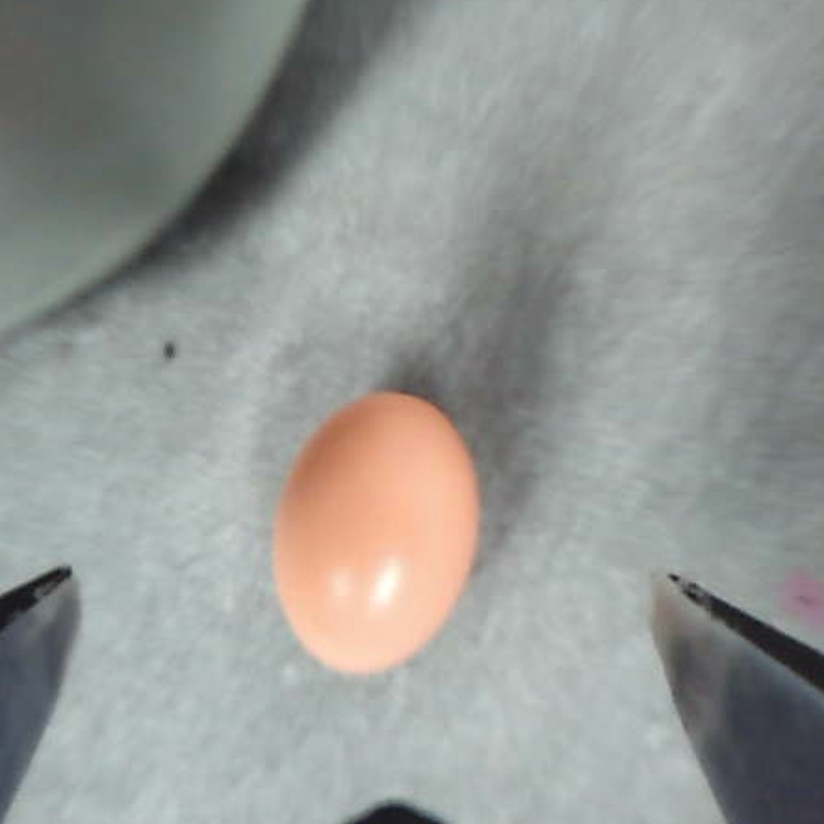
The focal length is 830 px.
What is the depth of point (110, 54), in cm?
14.2
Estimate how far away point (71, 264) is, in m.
0.18
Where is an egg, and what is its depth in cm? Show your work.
Location: (379, 507)
Edges: (375, 394), (375, 670)
Size in pixels = 670 - 394 = 276 px
True size ≈ 5.7 cm
Depth = focal length * true size / size in pixels = 830 * 5.7 / 276 = 17.1 cm
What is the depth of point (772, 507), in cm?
18.8
